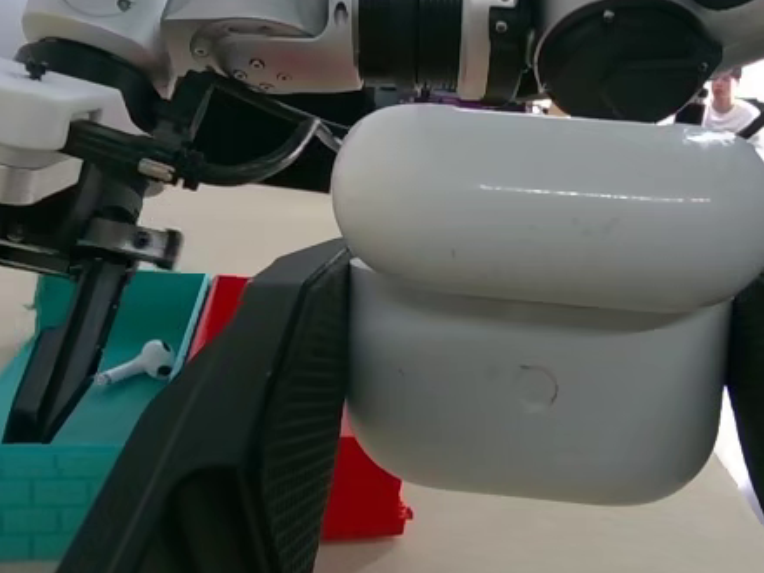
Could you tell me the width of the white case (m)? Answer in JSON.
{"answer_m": 0.047}

